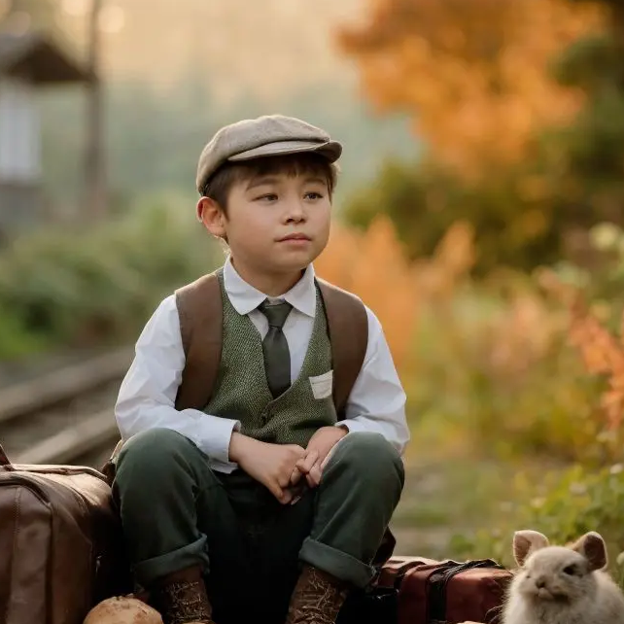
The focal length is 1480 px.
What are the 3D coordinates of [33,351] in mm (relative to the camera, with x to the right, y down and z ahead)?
(-3983, 562, 21128)

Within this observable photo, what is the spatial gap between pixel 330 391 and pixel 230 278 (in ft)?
1.46

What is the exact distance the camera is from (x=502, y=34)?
21.6 m

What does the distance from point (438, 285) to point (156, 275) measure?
51.3ft

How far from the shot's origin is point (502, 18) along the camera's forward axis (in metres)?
21.4

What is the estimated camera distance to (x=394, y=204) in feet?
62.6

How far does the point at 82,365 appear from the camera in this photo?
61.7 feet

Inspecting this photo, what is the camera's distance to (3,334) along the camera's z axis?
2088cm

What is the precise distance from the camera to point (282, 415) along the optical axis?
4307 millimetres

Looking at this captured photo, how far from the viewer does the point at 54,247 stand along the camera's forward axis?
24.9 m

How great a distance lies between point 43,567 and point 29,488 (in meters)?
0.21

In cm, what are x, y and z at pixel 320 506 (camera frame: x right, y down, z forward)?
(2, 54, 413)

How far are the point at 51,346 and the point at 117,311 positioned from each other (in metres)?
2.44

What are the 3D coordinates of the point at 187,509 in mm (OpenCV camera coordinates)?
(-341, 540, 4023)

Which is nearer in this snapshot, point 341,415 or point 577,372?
point 341,415

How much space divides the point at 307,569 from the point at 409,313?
25.6ft

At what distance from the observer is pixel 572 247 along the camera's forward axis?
14429 millimetres

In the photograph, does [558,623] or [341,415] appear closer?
[558,623]

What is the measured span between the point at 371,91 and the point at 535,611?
20122 mm

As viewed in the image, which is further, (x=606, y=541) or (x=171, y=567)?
(x=606, y=541)

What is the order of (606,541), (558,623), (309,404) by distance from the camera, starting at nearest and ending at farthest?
(558,623) → (309,404) → (606,541)

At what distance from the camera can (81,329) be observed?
23881 mm

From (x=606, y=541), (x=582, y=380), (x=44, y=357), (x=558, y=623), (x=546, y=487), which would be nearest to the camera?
(x=558, y=623)
